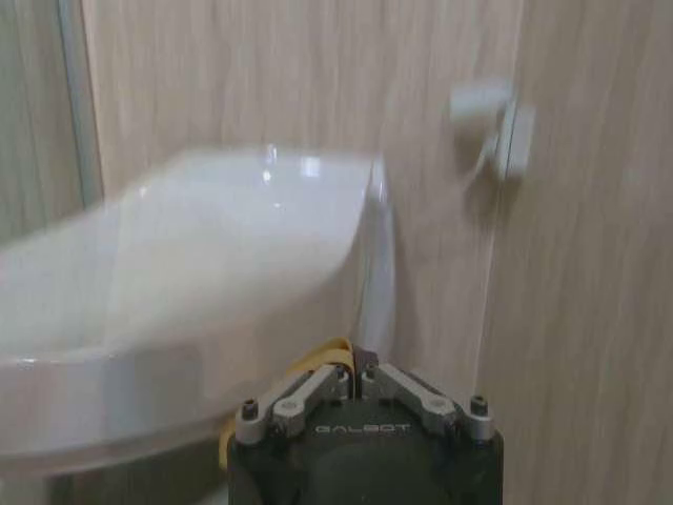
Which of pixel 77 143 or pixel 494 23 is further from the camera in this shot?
pixel 77 143

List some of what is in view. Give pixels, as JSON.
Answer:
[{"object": "strap", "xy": [312, 360]}, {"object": "lid", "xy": [188, 254]}]

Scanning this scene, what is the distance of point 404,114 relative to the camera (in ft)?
2.309

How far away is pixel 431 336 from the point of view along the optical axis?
77.7 centimetres

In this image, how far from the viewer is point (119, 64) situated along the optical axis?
76.4cm

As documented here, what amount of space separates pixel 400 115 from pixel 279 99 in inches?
10.22

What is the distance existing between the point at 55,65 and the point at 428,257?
2.928 ft

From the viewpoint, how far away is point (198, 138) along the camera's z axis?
77.6 centimetres

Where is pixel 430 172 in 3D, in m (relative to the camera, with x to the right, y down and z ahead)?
(0.192, -0.139, 0.714)

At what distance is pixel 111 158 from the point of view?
807 millimetres

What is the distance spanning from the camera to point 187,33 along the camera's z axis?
73.8 cm

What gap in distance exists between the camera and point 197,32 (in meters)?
0.736

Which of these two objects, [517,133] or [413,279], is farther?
[413,279]

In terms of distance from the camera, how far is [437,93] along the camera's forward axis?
0.689 m

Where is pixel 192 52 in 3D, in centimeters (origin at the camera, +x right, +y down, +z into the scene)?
(-32.1, -34.2, 74.3)

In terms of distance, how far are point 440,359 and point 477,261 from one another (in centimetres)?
19.1

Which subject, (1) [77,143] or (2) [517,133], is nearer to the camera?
(2) [517,133]

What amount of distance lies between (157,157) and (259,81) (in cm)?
28.4
